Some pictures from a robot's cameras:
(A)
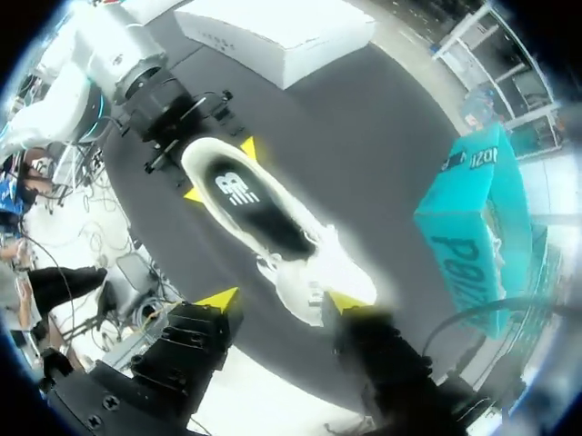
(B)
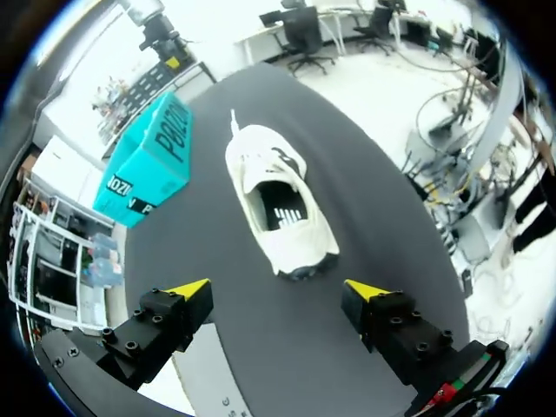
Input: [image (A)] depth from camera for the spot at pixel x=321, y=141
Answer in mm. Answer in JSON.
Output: {"result_mm": 290}
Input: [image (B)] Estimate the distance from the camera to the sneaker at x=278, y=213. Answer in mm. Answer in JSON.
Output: {"result_mm": 248}
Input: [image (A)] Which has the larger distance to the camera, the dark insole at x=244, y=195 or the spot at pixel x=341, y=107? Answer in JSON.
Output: {"result": "spot at pixel x=341, y=107"}
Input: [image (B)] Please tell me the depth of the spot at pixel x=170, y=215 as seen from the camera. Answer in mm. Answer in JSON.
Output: {"result_mm": 384}
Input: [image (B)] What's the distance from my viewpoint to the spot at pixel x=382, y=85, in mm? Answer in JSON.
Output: {"result_mm": 1383}
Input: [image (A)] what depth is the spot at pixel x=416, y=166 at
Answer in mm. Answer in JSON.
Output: {"result_mm": 300}
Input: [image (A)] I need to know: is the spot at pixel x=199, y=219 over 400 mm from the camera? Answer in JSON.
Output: {"result": false}
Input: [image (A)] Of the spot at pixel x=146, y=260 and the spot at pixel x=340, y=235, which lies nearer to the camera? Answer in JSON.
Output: {"result": "spot at pixel x=340, y=235"}
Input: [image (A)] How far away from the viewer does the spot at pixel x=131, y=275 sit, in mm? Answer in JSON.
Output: {"result_mm": 732}
